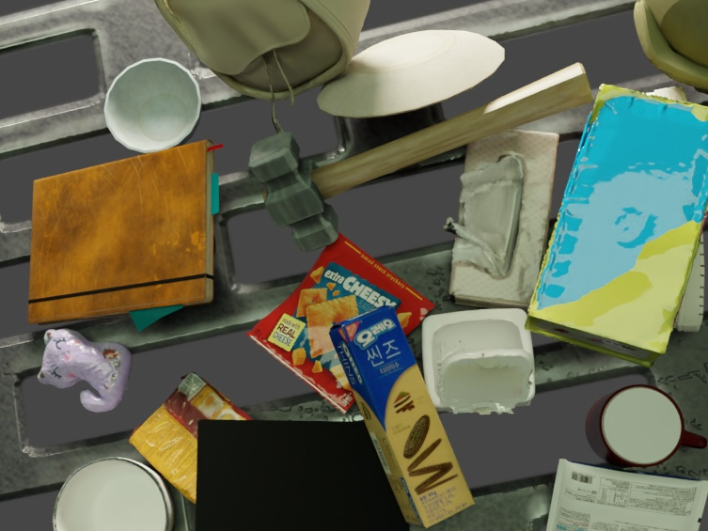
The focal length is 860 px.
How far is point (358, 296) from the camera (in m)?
0.85
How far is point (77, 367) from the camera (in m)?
0.88
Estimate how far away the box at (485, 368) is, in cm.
80.7
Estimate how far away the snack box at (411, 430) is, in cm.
81.8
